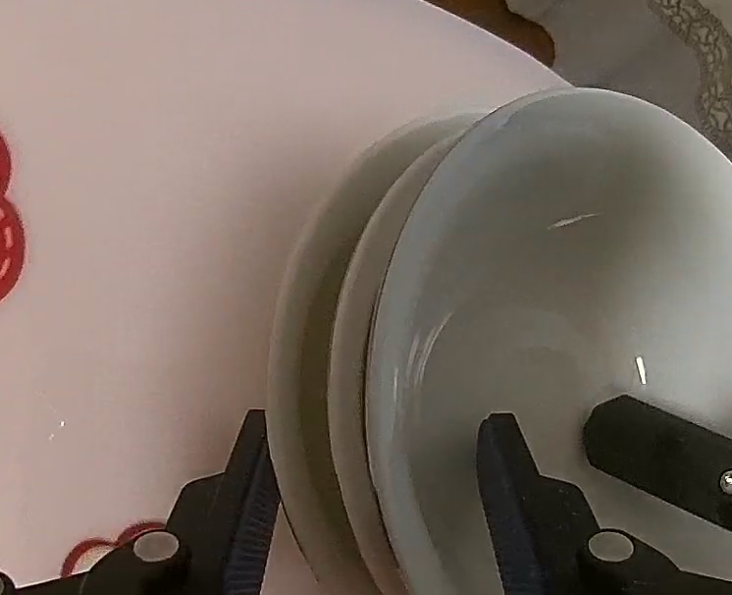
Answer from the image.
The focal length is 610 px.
Given the spot at (339,587) and the spot at (35,136), return the one farther from the camera.
[a] the spot at (339,587)
[b] the spot at (35,136)
[b] the spot at (35,136)
Measure how much further back the spot at (691,26) is relative to the spot at (361,490).
[a] 49.2 centimetres
[b] 77.1 centimetres
[b] 77.1 centimetres
Can you tell how far the spot at (16,267) is from the camera?
[a] 14.3 centimetres
[b] 26.1 centimetres
[a] 14.3 centimetres
Please identify which of the spot at (555,570) and the spot at (600,378) is nearest the camera.
[a] the spot at (555,570)
[b] the spot at (600,378)
[a] the spot at (555,570)
Give me the direct distance from the spot at (35,136) to the spot at (16,267).
[a] 8.7 centimetres
[b] 3.7 centimetres
[c] 5.7 centimetres
[d] 2.4 centimetres
[b] 3.7 centimetres
Estimate the real-world distance between the spot at (600,378) and the spot at (555,570).
[a] 4.3 centimetres
[b] 9.2 centimetres
[c] 13.4 centimetres
[d] 6.3 centimetres
[b] 9.2 centimetres
